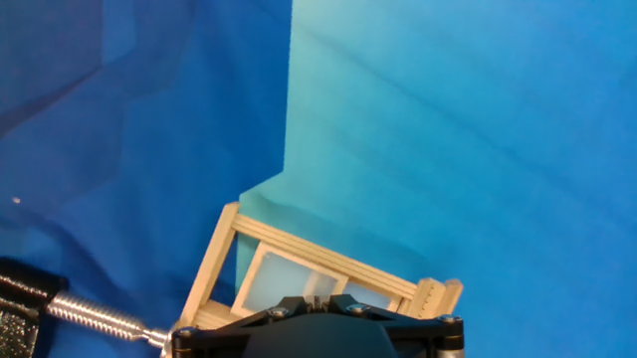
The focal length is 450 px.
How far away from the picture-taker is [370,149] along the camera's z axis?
27.0 cm

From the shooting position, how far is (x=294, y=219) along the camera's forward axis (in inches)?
10.85

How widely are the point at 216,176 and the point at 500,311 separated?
0.198 metres

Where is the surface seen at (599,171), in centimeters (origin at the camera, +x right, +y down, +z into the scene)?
(16.9, -0.8, 27.5)

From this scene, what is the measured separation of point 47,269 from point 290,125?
0.172 metres

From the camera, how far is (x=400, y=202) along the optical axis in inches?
10.85

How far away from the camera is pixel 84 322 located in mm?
257

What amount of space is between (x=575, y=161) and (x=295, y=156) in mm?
170

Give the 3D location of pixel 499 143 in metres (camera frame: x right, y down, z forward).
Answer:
(0.106, -0.025, 0.271)

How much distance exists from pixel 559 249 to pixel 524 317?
0.162ft

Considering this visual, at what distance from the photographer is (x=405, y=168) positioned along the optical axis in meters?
0.272

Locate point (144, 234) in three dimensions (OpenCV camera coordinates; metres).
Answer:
(-0.108, 0.030, 0.273)

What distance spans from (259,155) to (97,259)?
0.384 feet

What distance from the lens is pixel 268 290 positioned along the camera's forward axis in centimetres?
28.0

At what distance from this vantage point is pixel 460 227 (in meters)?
0.279

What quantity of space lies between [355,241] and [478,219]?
7.7cm

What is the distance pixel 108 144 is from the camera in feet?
0.870

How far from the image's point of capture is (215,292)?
27.7 cm
